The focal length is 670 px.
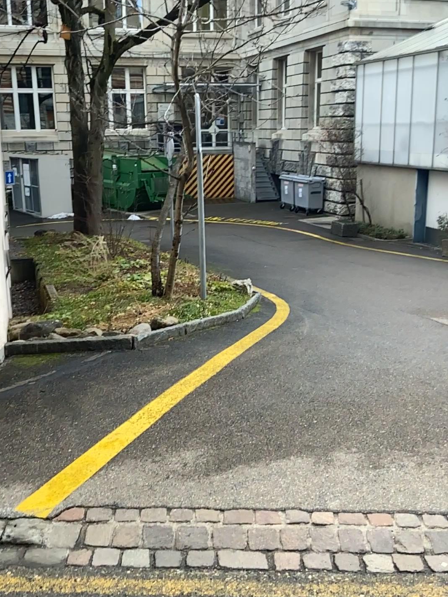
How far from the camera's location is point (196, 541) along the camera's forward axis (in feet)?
8.68

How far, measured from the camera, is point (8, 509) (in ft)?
9.25

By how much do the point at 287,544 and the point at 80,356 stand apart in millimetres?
2773

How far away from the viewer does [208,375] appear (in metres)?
4.61

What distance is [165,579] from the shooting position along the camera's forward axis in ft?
8.05

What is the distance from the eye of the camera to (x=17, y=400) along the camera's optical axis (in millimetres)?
4007

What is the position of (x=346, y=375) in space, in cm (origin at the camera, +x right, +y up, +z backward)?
(86, -53, -468)

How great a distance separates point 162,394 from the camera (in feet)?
13.8

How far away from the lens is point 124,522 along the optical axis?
109 inches

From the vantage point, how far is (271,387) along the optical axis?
441 centimetres

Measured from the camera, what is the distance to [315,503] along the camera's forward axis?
291 centimetres

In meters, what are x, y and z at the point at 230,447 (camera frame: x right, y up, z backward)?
(0.04, -0.76, -3.46)

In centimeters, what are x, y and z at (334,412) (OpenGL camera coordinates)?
(65, -67, -397)
